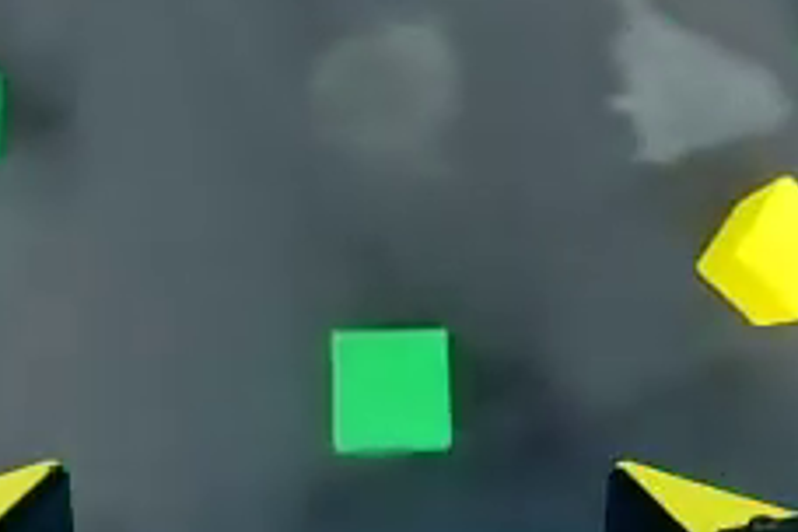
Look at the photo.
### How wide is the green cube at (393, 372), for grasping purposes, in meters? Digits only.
0.028

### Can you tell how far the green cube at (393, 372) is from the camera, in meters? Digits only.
0.178

